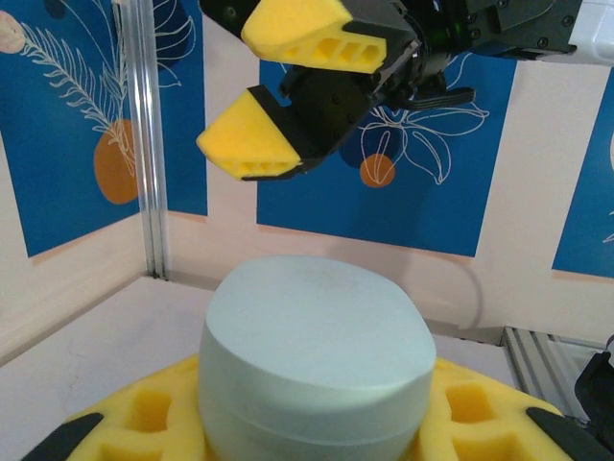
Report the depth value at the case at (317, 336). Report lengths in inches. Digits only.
2.5
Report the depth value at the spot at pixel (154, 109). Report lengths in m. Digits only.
0.740
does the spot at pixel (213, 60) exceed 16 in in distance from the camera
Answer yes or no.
Yes.
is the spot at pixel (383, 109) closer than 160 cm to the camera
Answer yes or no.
Yes.
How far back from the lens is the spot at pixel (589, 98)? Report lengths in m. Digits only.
0.551
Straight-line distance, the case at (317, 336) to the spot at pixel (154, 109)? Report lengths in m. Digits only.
0.785
